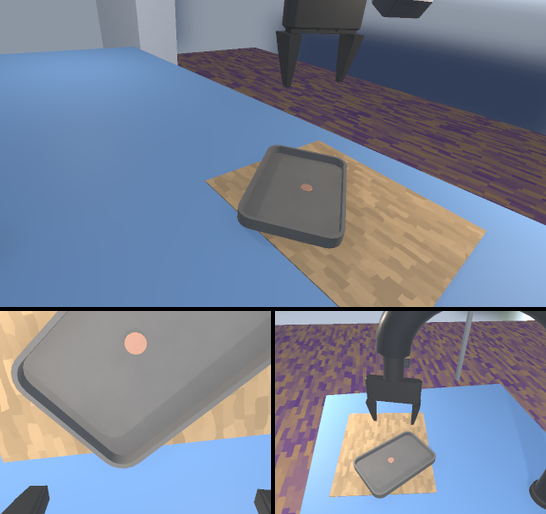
> Quick check: how far is the spot at pixel [266, 327] from the coin located at [135, 343] in cm? Reply in plain English.
The 3D distance between the spot at pixel [266, 327] and the coin located at [135, 343] comes to 11.9 centimetres.
> How far are the spot at pixel [260, 511] and the tray located at [187, 321] from each other in cm? Reply in plain English.
The direct distance between the spot at pixel [260, 511] and the tray located at [187, 321] works out to 20.0 centimetres.
> Tell which is farther away: the spot at pixel [183, 382] or the spot at pixel [178, 509]. Reply in plain English.
Of the spot at pixel [183, 382] and the spot at pixel [178, 509], the one with the larger depth is the spot at pixel [178, 509].
